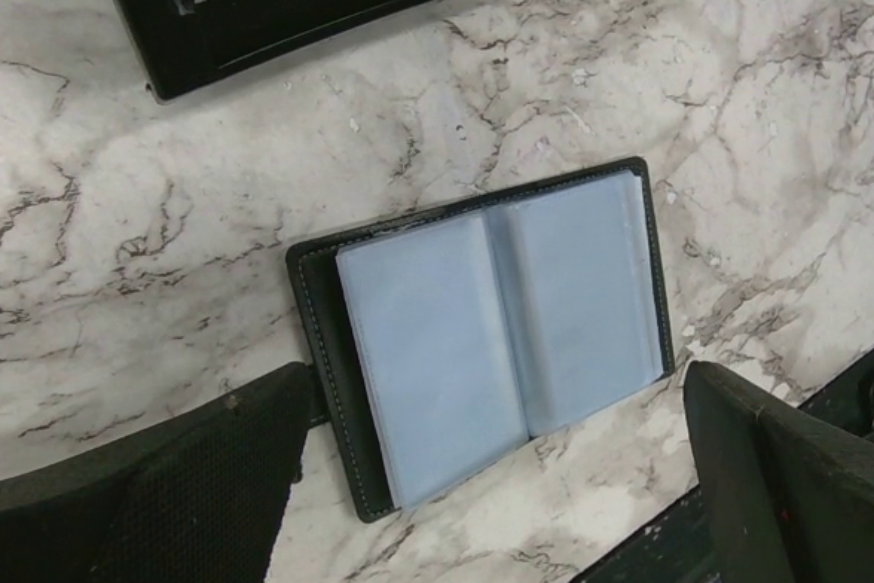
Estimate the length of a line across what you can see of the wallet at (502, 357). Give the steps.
True size ~ 9.9 cm
Opposite edges: (460, 201), (526, 442)
Size in pixels = sqrt((526 - 460)**2 + (442 - 201)**2) = 250 px
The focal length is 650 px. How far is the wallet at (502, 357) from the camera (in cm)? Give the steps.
Distance = focal length * true size / size in pixels = 650 * 9.9 / 250 = 25.7 cm
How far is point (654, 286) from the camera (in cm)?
29.1
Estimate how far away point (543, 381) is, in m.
0.259
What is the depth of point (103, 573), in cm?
7.4
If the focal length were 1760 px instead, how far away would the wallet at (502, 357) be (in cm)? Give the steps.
Distance = focal length * true size / size in pixels = 1760 * 9.9 / 250 = 69.7 cm
